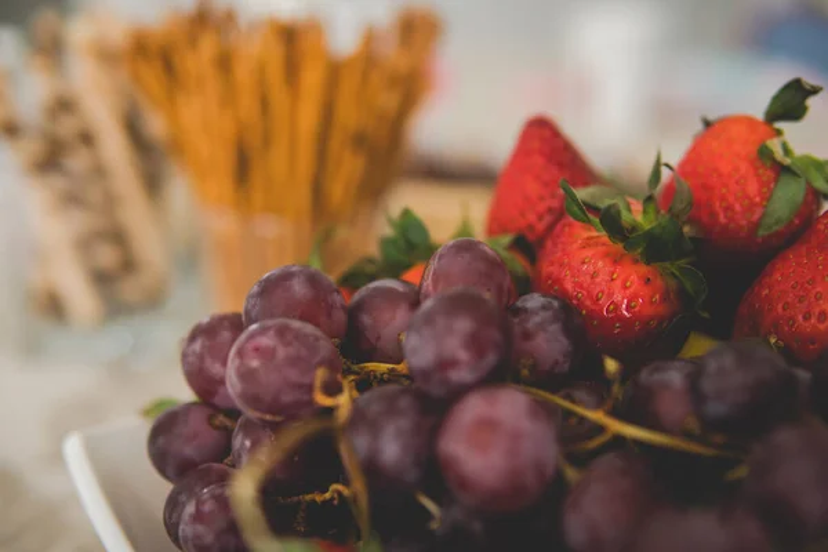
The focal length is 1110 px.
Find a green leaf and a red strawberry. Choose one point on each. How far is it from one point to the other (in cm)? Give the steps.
Green leaf: at (783, 202), depth ~ 22.0 cm
Red strawberry: at (625, 275), depth ~ 20.5 cm
Gap in the image plane ~ 3.7 cm
Depth gap = 22.0 - 20.5 = 1.5 cm
Total distance = sqrt(gap in the image plane**2 + depth gap**2) = sqrt(3.7**2 + 1.5**2) = 4.0 cm
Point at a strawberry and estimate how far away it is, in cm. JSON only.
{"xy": [748, 198], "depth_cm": 22.4}
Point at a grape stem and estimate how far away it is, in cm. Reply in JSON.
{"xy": [631, 429], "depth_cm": 16.9}
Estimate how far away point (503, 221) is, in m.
0.258
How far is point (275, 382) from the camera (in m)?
0.178
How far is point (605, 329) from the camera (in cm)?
20.7
